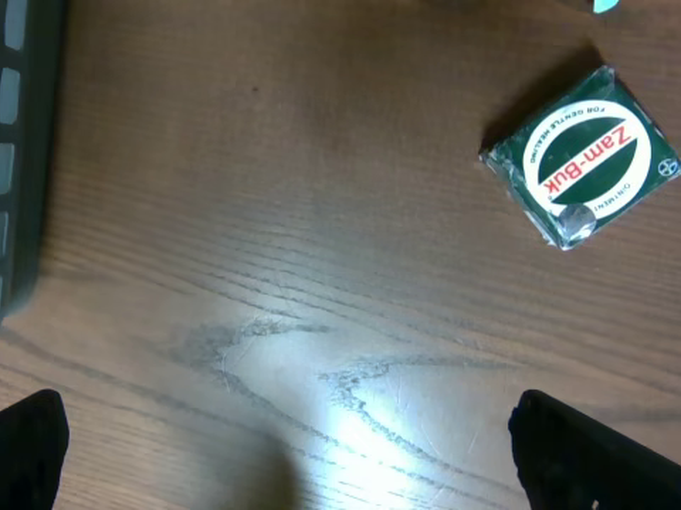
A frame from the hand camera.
Laterally, the green round-label Zam-Buk tin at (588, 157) lies away from the gripper tips by 14.3 cm right.
The distance between the camera and the green round-label Zam-Buk tin comes out to 21.4 cm.
